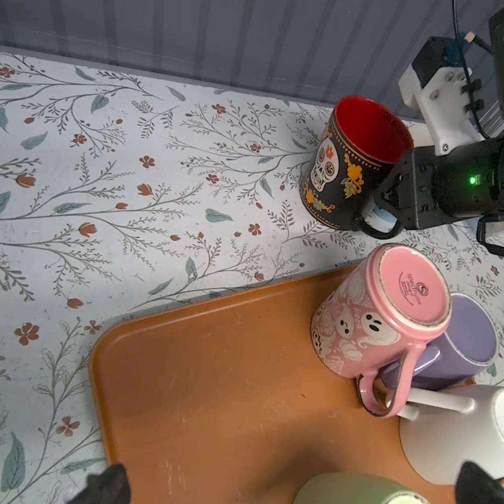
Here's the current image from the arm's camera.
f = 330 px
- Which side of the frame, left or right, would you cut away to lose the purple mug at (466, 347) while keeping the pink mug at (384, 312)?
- Right.
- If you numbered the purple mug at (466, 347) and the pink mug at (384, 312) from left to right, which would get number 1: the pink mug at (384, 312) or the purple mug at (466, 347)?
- The pink mug.
